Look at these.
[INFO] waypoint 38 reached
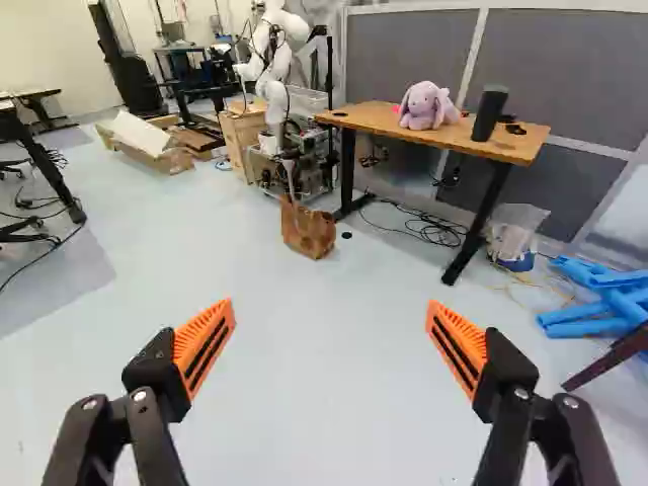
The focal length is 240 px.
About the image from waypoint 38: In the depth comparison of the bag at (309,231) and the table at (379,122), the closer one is the table.
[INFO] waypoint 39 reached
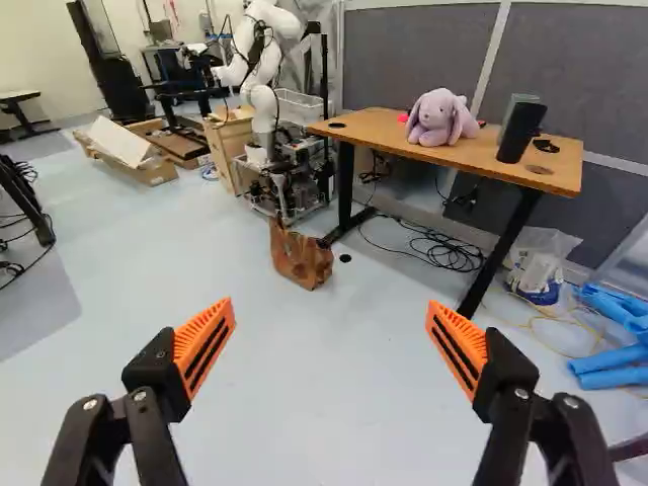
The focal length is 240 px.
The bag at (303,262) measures 37 cm across.
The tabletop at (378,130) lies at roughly 109 cm from the camera.
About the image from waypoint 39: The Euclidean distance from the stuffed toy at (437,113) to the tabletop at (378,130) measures 32 cm.
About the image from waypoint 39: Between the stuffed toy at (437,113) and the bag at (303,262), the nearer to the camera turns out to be the stuffed toy.
